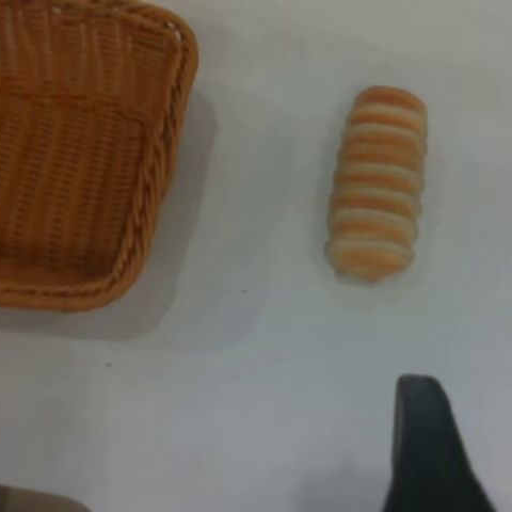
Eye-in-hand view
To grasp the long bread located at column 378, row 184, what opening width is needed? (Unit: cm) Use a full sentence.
The width across the long bread located at column 378, row 184 works out to 6.3 centimetres.

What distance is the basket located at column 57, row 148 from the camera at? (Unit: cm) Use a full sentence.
The basket located at column 57, row 148 appears at a camera distance of 47.5 centimetres.

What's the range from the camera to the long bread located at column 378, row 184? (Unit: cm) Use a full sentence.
Looking through the camera, the long bread located at column 378, row 184 is about 44.0 centimetres away.

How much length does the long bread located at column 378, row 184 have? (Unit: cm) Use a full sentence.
The real-world length of the long bread located at column 378, row 184 comes to approximately 14.0 centimetres.

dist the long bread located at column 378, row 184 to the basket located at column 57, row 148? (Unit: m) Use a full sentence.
The real-world distance between the long bread located at column 378, row 184 and the basket located at column 57, row 148 is approximately 0.233 metres.

